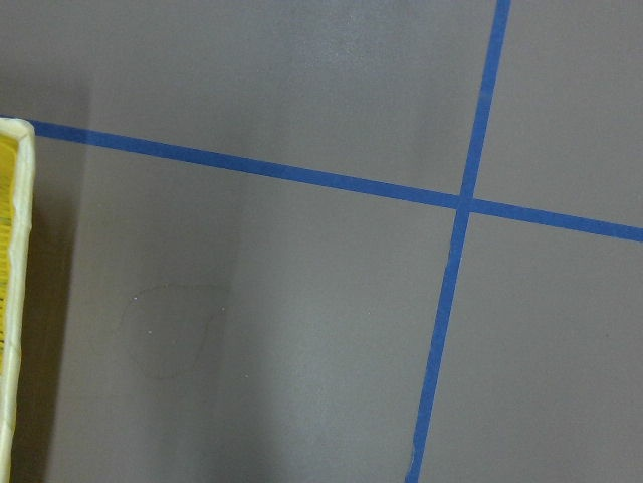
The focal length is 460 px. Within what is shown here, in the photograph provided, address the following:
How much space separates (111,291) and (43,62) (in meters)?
0.166

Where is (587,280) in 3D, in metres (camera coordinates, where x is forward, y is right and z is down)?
(0.348, 0.200, 0.030)

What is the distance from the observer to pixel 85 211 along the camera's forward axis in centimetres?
32.7

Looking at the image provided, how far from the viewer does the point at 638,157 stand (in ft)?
1.126

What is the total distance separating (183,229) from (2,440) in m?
0.162

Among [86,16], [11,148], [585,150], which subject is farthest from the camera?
[585,150]

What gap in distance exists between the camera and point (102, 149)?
326mm

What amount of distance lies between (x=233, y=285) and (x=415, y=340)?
0.140 metres

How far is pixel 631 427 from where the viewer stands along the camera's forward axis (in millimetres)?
357

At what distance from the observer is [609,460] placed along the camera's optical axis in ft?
1.177

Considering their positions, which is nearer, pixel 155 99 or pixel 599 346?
pixel 155 99

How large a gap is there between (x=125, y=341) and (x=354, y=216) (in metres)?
0.189

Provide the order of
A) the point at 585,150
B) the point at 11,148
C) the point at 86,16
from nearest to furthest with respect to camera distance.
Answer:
the point at 11,148
the point at 86,16
the point at 585,150

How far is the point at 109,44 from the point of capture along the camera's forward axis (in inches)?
12.70

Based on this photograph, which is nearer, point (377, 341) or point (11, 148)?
point (11, 148)

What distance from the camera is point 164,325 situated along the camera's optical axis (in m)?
0.335

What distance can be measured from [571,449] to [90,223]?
0.397m

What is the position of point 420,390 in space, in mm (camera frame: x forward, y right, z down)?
(348, 74, 113)

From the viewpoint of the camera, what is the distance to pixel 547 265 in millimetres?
346

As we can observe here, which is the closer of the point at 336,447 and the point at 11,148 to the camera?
the point at 11,148

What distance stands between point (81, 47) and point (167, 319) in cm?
19.9

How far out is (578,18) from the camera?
336mm

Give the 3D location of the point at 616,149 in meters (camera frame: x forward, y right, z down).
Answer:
(0.342, 0.218, -0.067)
